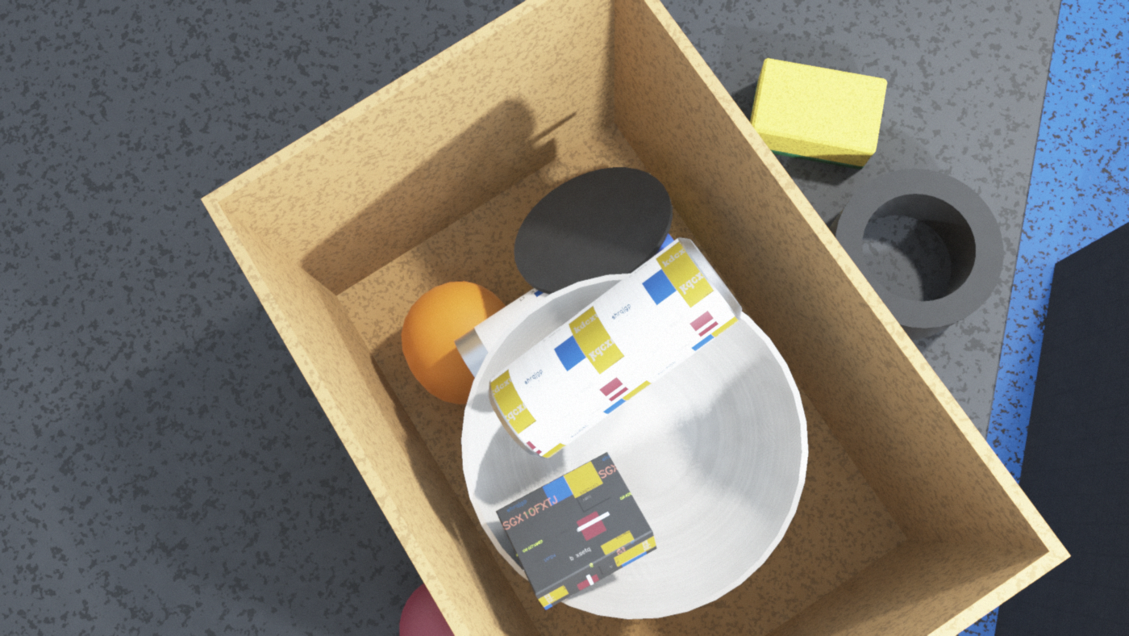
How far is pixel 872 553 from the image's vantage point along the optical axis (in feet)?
2.132

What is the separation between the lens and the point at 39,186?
29.10 inches

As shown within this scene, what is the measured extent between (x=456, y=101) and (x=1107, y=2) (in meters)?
1.513

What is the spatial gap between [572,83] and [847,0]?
263mm

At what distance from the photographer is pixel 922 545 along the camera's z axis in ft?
1.988

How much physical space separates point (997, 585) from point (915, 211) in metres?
0.323

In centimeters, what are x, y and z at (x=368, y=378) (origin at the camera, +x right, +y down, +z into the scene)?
(-12.7, 3.9, 61.5)

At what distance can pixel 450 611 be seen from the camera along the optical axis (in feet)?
1.464

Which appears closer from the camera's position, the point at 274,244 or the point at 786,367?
the point at 786,367

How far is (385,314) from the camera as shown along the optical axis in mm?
701

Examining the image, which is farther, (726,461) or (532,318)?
(726,461)

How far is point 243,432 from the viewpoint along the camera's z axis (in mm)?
692

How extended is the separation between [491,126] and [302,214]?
0.132 meters

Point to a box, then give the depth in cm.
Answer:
(576, 530), 50.1 cm

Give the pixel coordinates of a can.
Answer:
[613, 349]

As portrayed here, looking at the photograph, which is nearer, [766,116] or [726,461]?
[726,461]

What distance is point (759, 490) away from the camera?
0.547 m

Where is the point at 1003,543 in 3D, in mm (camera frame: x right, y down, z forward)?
(226, 116, 487)

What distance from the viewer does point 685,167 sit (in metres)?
0.617
